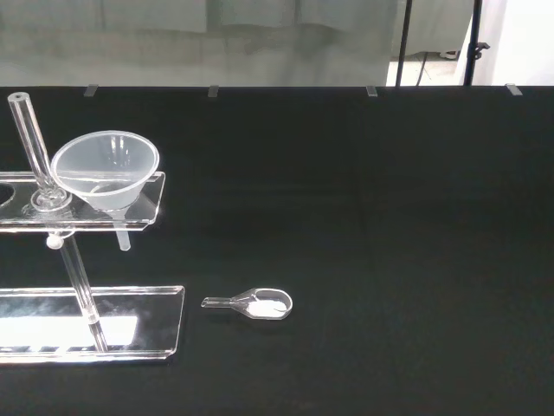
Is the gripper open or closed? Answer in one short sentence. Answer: The gripper can't be seen in this photo, so there's no telling whether it is open or closed.
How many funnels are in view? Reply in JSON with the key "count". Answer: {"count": 1}
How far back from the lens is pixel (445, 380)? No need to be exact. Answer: 56cm
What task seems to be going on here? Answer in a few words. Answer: Possibly a lab transfer or pouring setup
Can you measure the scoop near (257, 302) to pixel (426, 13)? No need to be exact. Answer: 168cm
